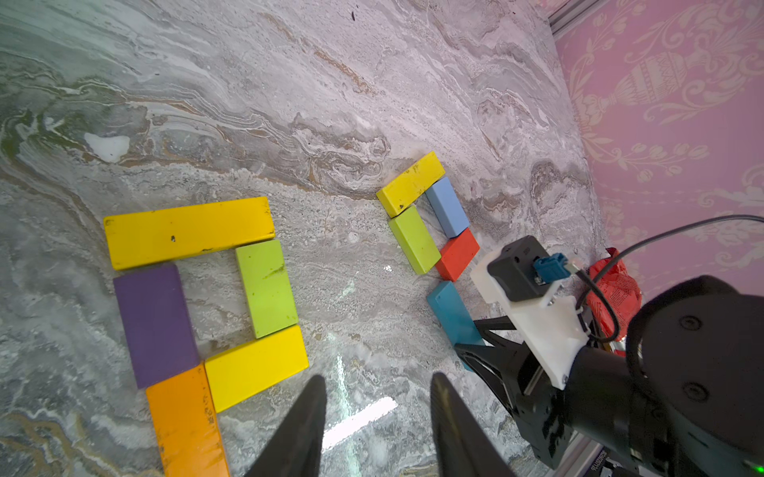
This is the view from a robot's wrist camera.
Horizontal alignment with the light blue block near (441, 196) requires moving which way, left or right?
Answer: right
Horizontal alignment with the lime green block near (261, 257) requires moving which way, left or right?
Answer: left
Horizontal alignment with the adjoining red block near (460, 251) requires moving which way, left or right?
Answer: right
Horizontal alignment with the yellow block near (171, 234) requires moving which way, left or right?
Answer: left
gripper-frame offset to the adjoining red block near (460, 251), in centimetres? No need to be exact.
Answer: 9 cm right, 6 cm down and 20 cm forward
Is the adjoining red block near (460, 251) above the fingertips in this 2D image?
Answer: yes
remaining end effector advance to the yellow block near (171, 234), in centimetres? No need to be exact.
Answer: 9 cm
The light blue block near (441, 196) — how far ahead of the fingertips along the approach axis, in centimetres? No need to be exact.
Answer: 22 cm
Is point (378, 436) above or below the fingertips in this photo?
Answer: below
